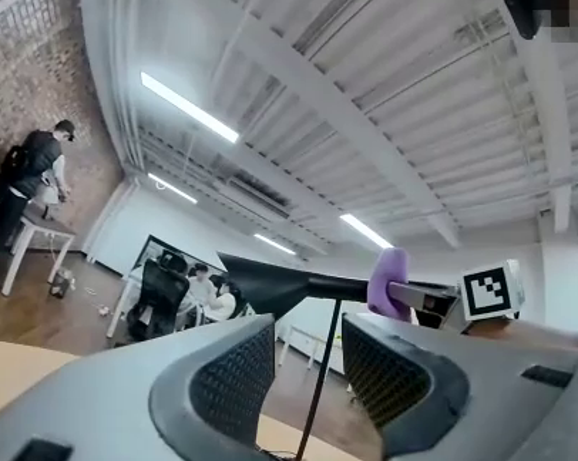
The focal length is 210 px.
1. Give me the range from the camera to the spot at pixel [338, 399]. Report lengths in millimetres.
2618 millimetres
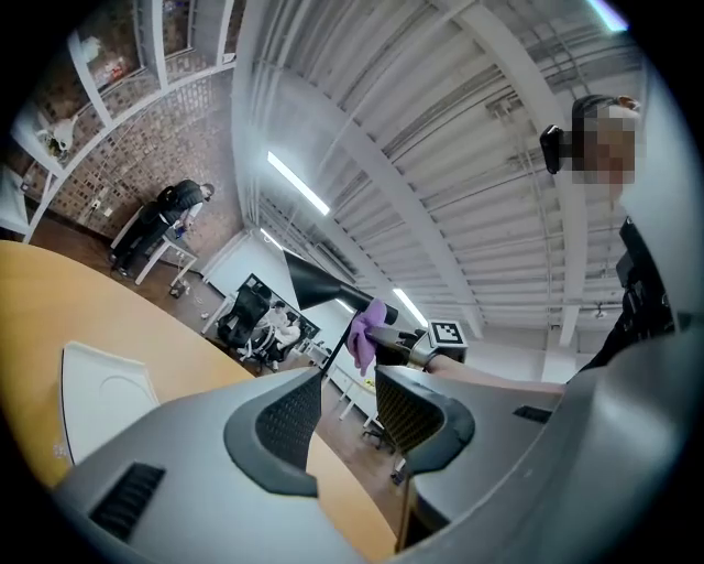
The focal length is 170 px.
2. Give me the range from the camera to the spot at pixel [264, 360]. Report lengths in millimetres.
2427 millimetres
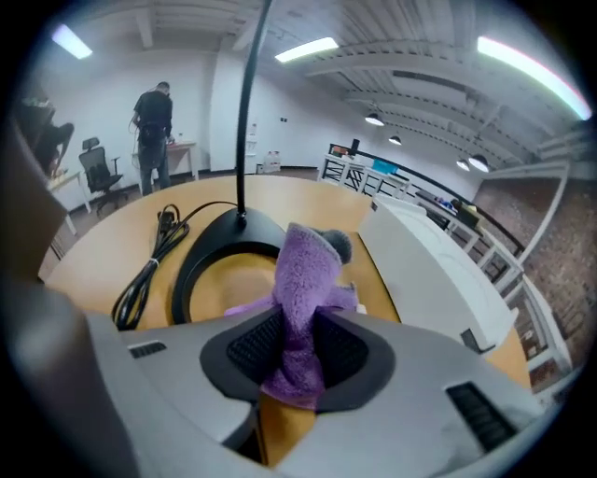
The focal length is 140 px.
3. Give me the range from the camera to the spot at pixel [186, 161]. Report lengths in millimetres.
2301 millimetres
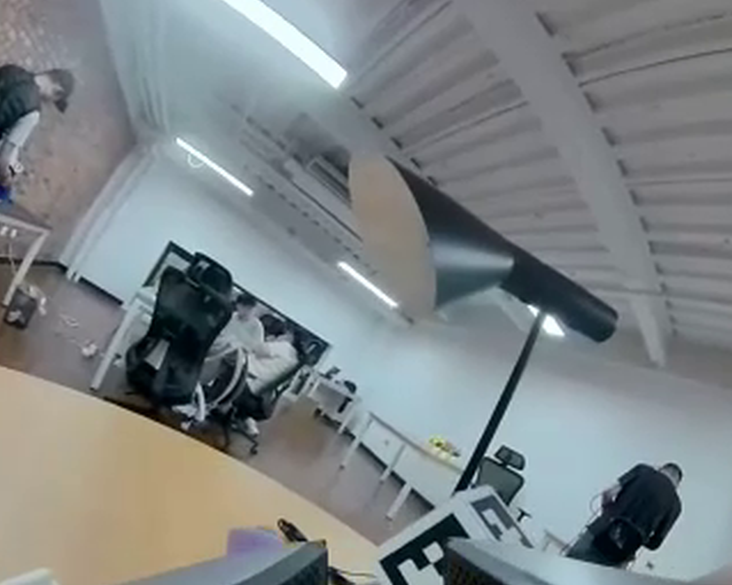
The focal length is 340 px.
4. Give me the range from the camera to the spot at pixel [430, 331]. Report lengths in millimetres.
4643 millimetres
